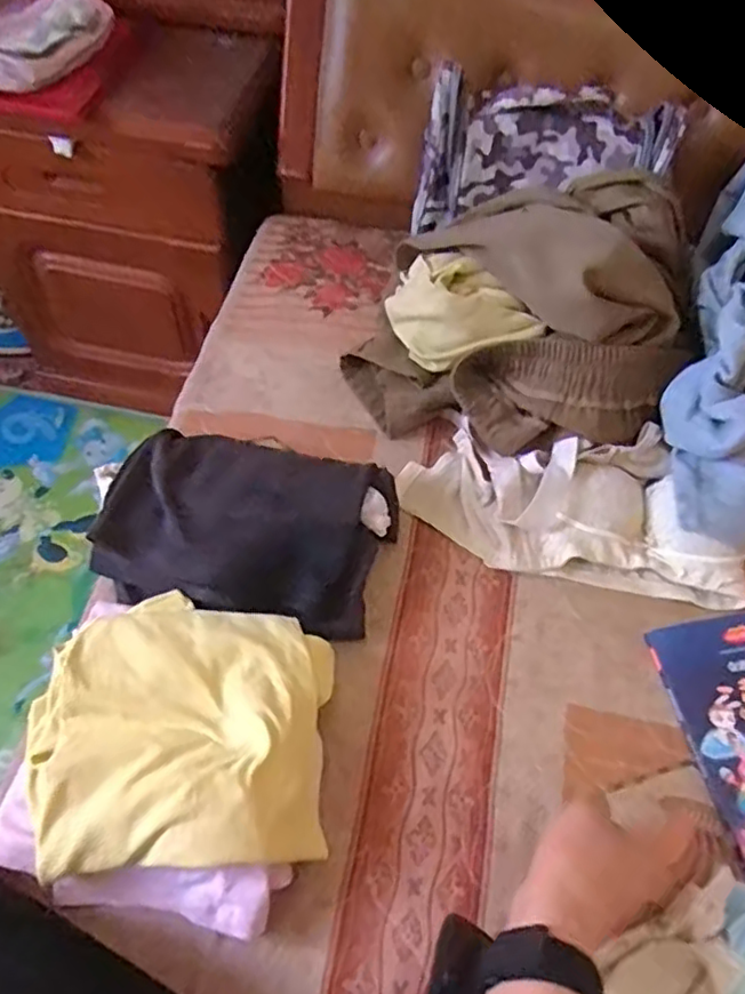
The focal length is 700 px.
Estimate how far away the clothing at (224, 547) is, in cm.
61.4
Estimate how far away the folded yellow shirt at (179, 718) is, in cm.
50.7
